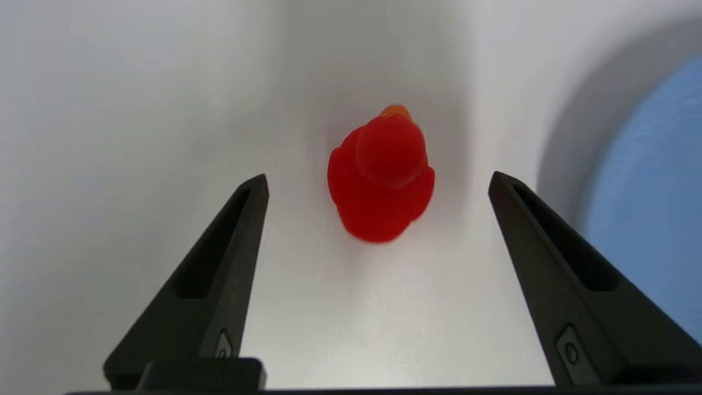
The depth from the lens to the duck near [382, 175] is 13cm.
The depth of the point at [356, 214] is 15cm.
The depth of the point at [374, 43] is 17cm.
